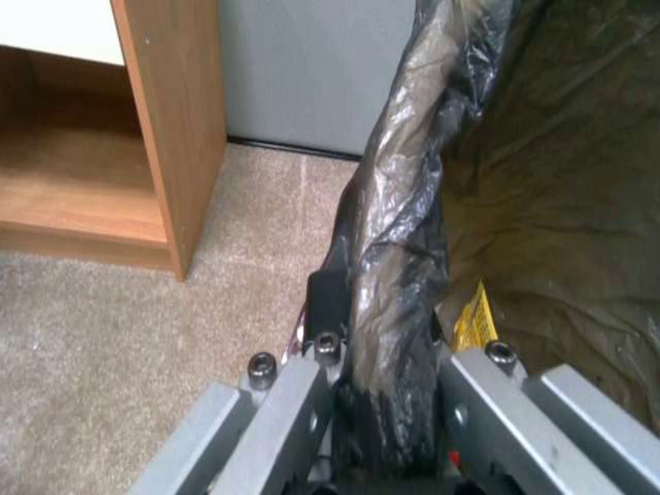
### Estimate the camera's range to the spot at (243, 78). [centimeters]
Depth: 69 centimeters.

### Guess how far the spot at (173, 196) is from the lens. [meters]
It's 0.49 meters away.

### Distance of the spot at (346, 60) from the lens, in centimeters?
66 centimeters, roughly.

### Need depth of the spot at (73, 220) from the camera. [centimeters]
52 centimeters or so.

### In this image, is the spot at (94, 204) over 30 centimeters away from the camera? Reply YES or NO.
YES

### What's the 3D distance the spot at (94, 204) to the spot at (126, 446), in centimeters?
Somewhere around 29 centimeters.

